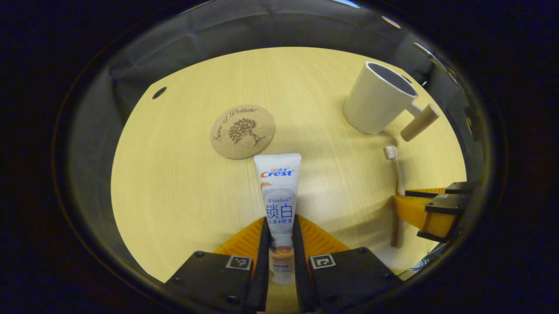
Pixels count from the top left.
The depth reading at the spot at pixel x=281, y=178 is 10.7 cm.
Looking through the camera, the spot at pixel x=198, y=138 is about 18.9 cm away.
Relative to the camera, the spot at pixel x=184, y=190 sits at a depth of 15.7 cm.
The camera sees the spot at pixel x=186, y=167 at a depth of 17.0 cm.
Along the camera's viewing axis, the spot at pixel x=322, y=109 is 21.1 cm out.
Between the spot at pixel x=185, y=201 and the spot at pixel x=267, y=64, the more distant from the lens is the spot at pixel x=267, y=64.
